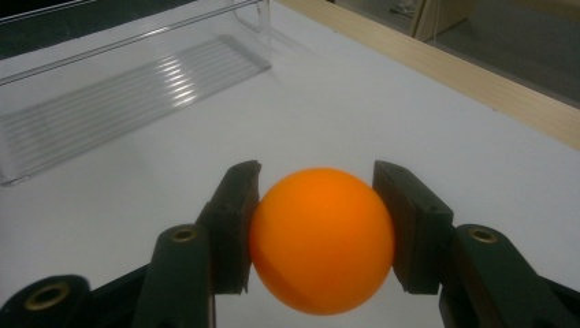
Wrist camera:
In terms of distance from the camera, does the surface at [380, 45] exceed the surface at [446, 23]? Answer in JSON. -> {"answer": false}
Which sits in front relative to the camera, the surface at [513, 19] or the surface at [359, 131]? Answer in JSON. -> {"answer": "surface at [359, 131]"}
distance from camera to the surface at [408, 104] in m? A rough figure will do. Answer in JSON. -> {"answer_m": 0.28}
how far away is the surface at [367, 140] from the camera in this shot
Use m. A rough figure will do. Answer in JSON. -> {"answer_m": 0.25}
